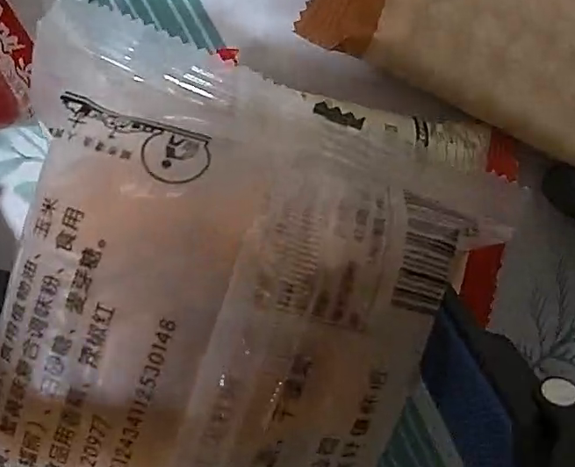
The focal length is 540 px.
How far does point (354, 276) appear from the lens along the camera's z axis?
0.095 meters

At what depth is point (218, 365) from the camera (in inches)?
3.58

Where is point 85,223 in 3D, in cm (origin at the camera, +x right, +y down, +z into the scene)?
(-3.4, -0.1, 8.6)

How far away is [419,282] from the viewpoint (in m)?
0.098

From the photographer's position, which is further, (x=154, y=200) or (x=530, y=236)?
(x=530, y=236)

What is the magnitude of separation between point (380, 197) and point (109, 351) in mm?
54

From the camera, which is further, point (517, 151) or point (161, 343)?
point (517, 151)

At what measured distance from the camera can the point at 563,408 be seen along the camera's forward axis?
75 millimetres

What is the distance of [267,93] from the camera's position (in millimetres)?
92

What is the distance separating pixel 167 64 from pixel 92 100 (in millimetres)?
14

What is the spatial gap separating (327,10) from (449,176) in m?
0.050

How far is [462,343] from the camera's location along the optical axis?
0.308 feet

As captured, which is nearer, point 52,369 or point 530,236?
point 52,369

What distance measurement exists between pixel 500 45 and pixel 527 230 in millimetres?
51

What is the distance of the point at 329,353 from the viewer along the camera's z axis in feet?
0.311

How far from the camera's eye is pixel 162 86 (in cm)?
8.8

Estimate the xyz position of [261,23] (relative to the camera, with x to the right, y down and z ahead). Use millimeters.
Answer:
(-6, -49, 121)

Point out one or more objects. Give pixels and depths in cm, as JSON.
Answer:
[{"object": "barcode", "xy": [426, 253], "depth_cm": 9.8}]
